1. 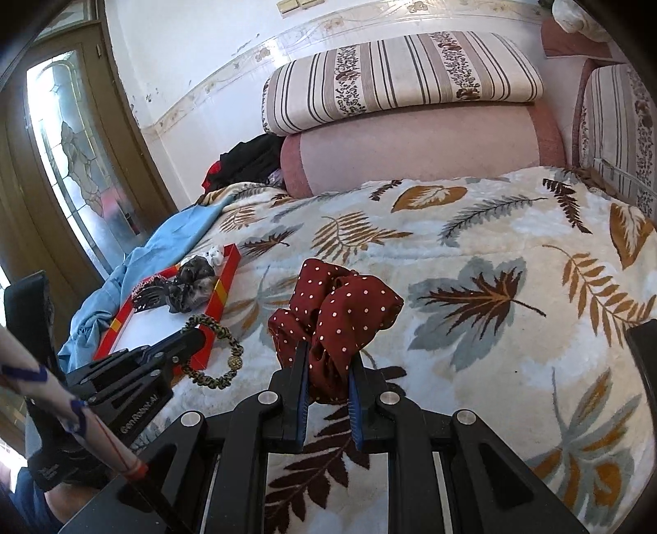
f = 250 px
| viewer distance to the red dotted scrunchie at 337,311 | 10.8 centimetres |
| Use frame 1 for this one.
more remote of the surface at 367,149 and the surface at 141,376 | the surface at 367,149 |
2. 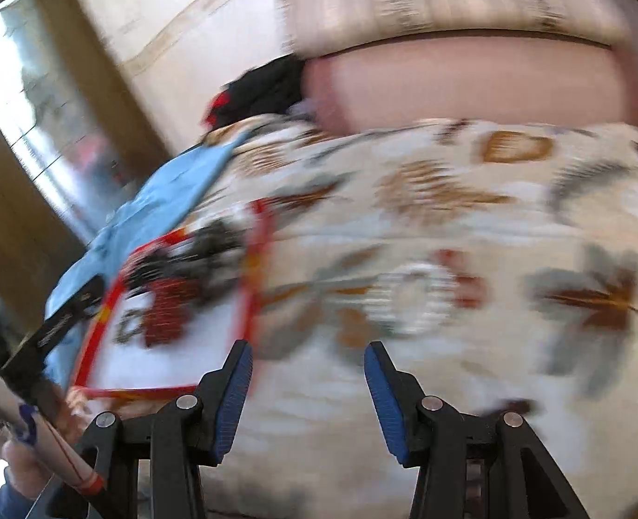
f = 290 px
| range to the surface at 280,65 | 67.8 centimetres |
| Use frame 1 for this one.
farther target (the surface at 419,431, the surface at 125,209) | the surface at 125,209 |
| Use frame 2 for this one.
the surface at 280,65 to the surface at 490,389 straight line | 86.0 centimetres |
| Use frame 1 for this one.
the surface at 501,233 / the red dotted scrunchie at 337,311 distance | 30.4 centimetres |
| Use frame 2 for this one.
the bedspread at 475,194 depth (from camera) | 27.7 centimetres |
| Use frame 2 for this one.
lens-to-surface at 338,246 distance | 29.6 centimetres |
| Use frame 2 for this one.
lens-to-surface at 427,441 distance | 6.2 centimetres |
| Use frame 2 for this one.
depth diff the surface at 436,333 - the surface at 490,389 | 4.7 centimetres |
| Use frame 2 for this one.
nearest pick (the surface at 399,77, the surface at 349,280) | the surface at 349,280 |
